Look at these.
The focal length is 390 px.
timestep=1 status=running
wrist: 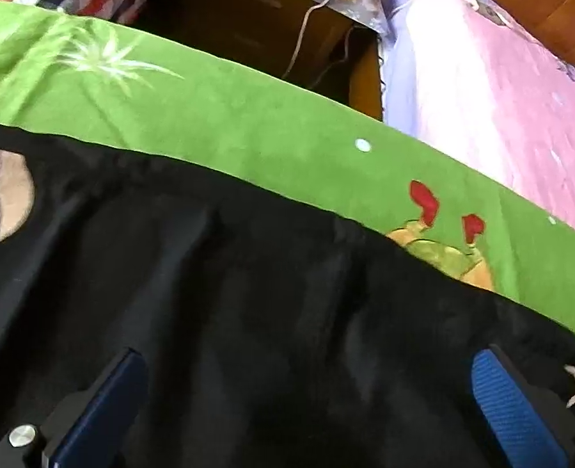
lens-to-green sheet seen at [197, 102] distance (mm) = 208
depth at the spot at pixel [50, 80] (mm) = 177
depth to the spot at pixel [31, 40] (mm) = 181
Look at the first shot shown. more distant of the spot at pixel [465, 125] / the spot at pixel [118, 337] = spot at pixel [465, 125]
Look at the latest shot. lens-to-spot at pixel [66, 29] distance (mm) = 195
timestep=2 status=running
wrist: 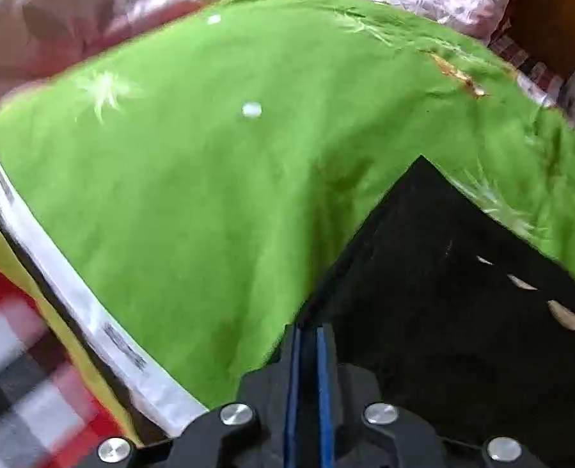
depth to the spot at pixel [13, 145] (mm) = 205
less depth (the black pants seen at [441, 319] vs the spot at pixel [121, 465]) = spot at pixel [121, 465]
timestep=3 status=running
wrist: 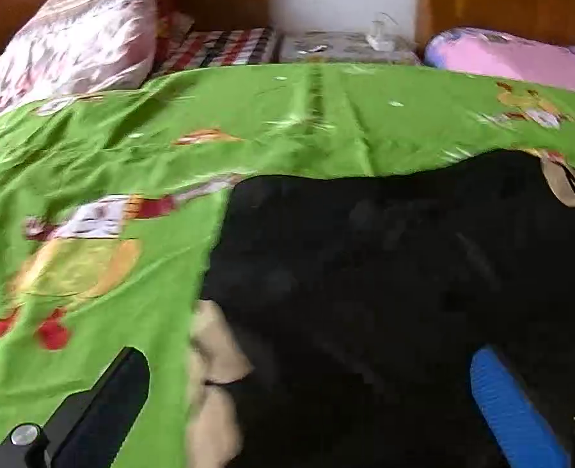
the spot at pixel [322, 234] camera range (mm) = 210
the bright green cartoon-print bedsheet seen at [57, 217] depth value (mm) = 273
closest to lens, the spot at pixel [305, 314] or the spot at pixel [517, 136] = spot at pixel [305, 314]
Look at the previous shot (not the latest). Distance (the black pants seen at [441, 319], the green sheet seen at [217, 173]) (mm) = 123
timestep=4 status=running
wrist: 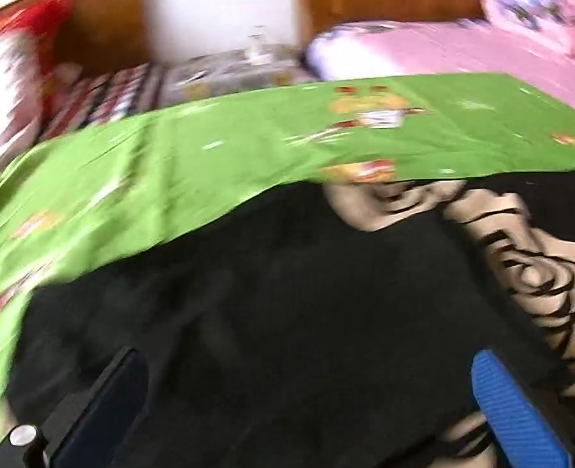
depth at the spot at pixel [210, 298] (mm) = 228
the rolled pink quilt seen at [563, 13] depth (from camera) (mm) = 992
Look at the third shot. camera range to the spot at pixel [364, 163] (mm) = 309
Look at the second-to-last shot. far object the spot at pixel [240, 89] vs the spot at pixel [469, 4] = spot at pixel [469, 4]
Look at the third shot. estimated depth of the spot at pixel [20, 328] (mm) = 196
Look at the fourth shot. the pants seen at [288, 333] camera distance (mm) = 205
